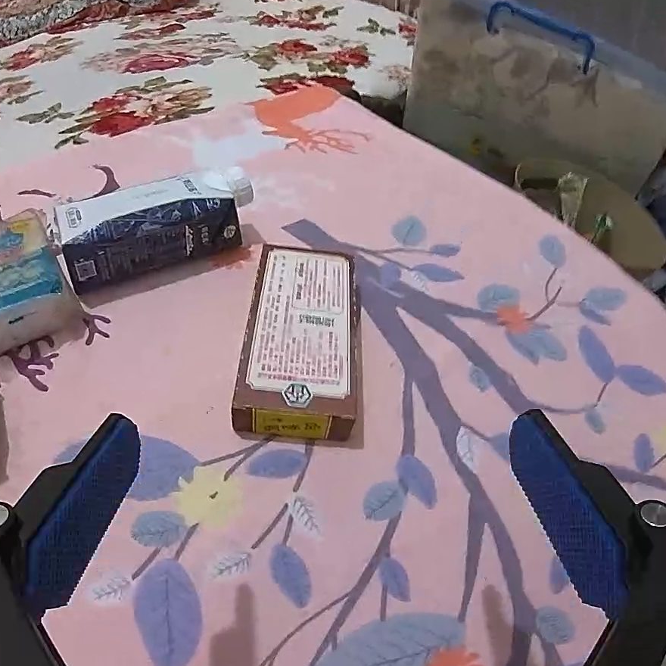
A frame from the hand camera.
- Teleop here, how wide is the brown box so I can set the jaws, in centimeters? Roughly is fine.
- 6 centimetres.
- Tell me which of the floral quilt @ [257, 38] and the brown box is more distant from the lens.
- The floral quilt.
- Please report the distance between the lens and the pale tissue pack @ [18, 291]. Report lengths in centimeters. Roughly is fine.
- 22 centimetres.
